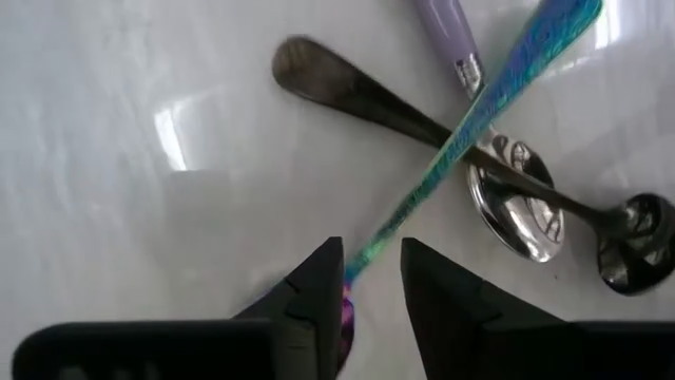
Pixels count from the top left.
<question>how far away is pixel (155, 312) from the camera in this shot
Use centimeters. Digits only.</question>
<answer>14.7</answer>
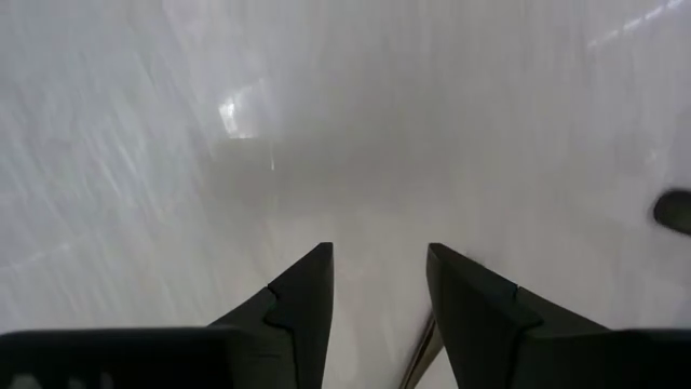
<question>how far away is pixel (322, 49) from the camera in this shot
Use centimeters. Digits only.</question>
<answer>15.7</answer>
